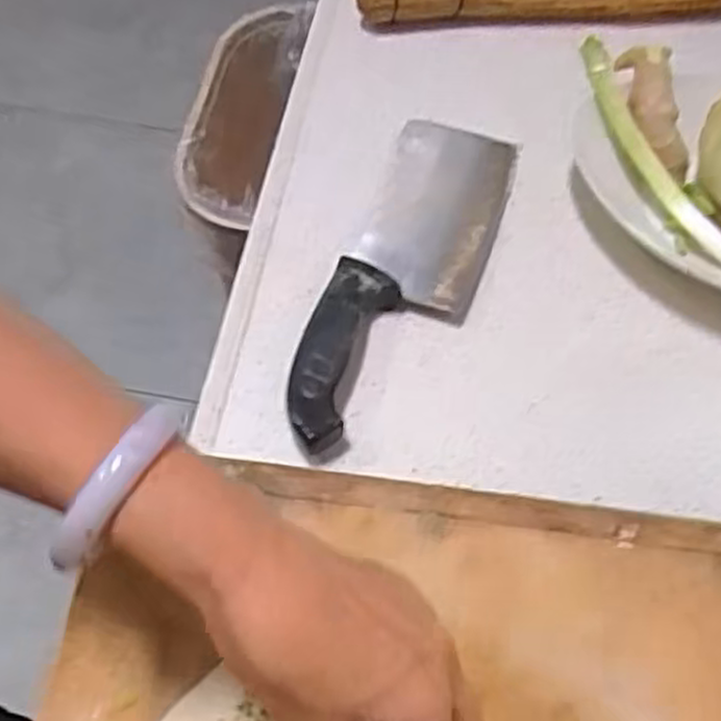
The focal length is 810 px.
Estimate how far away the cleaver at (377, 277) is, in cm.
50.7
